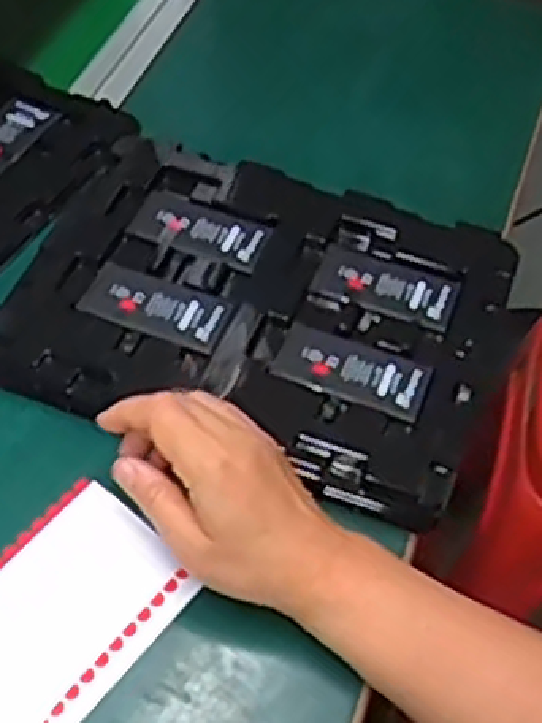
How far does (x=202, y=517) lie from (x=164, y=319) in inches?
6.29

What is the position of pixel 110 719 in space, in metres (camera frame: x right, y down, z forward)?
(-0.076, 0.170, 0.474)

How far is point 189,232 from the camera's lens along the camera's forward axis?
65.2 cm

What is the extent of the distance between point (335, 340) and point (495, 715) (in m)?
0.23

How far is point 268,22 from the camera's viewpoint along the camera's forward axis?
905 millimetres

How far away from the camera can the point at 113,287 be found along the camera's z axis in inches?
24.10

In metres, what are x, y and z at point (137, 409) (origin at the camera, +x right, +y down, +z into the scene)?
(-0.067, 0.024, 0.505)

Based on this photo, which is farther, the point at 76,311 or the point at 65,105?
the point at 65,105

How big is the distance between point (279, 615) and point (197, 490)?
0.08 meters

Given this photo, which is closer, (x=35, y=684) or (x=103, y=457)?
(x=35, y=684)

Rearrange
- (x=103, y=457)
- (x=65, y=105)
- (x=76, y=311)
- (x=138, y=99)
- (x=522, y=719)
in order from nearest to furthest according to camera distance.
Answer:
(x=522, y=719), (x=103, y=457), (x=76, y=311), (x=65, y=105), (x=138, y=99)

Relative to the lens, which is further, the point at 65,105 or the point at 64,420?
the point at 65,105

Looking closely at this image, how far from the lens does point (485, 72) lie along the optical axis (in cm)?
90.4

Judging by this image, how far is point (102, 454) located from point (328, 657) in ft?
0.52

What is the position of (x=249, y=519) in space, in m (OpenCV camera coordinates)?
(-0.010, 0.075, 0.480)

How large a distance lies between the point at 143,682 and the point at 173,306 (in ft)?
0.74

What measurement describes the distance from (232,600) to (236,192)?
27.8 centimetres

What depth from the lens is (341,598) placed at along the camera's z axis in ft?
1.59

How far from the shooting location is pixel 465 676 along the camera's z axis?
0.47 meters

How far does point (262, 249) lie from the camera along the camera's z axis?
65.0 cm

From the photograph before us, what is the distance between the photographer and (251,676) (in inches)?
19.40

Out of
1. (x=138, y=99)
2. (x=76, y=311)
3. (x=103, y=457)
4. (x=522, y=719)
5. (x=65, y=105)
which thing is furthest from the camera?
(x=138, y=99)

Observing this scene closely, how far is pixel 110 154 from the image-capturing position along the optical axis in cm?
69.7
